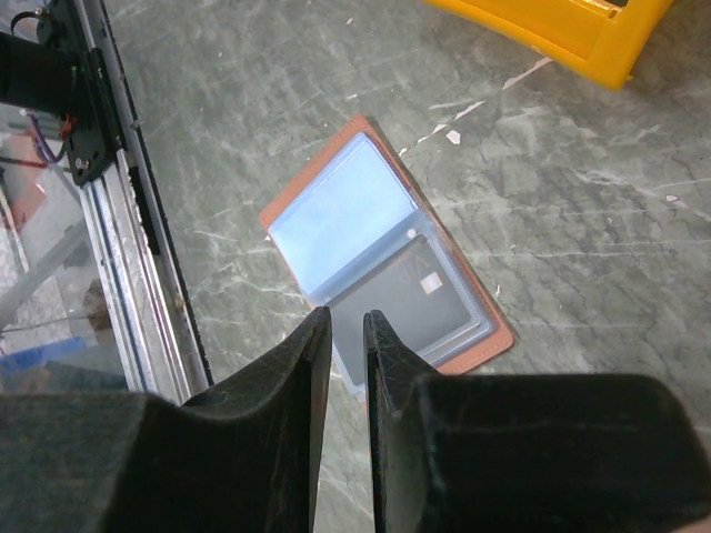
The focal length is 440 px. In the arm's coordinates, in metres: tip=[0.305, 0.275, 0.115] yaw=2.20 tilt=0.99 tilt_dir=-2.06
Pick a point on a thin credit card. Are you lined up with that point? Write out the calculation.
Thin credit card: at (411, 288)
Spot straight below the gripper: (455, 291)
Offset right in the image ≈ -0.026 m
Offset up in the image ≈ 0.000 m
Image right, in the arm's axes = (cos(yaw), sin(yaw)) = (cos(2.20), sin(2.20)) = (-0.589, 0.808)
Image up, in the arm's axes = (-sin(yaw), cos(yaw)) = (-0.808, -0.589)
Move = offset right · image right + offset up · image up = -0.026 · (-0.589, 0.808) + 0.000 · (-0.808, -0.589) = (0.015, -0.021) m
New position = tip + move = (0.305, 0.275) + (0.015, -0.021) = (0.320, 0.254) m
Length of the move = √(0.015² + (-0.021)²) = 0.026 m
Lined up (within 0.02 m)? 0.026 ≥ 0.02, so no
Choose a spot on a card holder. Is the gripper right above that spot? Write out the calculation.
Card holder: at (359, 238)
Spot straight below the gripper: (455, 291)
Offset right in the image ≈ -0.062 m
Offset up in the image ≈ 0.029 m
Image right, in the arm's axes = (cos(yaw), sin(yaw)) = (cos(2.20), sin(2.20)) = (-0.589, 0.808)
Image up, in the arm's axes = (-sin(yaw), cos(yaw)) = (-0.808, -0.589)
Move = offset right · image right + offset up · image up = -0.062 · (-0.589, 0.808) + 0.029 · (-0.808, -0.589) = (0.013, -0.067) m
New position = tip + move = (0.305, 0.275) + (0.013, -0.067) = (0.318, 0.208) m
Length of the move = √(0.013² + (-0.067)²) = 0.068 m
Lined up (within 0.02 m)? 0.068 ≥ 0.02, so no
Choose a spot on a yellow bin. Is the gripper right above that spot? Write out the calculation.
Yellow bin: at (598, 38)
Spot straight below the gripper: (455, 291)
Offset right in the image ≈ 0.067 m
Offset up in the image ≈ 0.101 m
Image right, in the arm's axes = (cos(yaw), sin(yaw)) = (cos(2.20), sin(2.20)) = (-0.589, 0.808)
Image up, in the arm's axes = (-sin(yaw), cos(yaw)) = (-0.808, -0.589)
Move = offset right · image right + offset up · image up = 0.067 · (-0.589, 0.808) + 0.101 · (-0.808, -0.589) = (-0.121, -0.005) m
New position = tip + move = (0.305, 0.275) + (-0.121, -0.005) = (0.184, 0.270) m
Length of the move = √((-0.121)² + (-0.005)²) = 0.121 m
Lined up (within 0.02 m)? 0.121 ≥ 0.02, so no
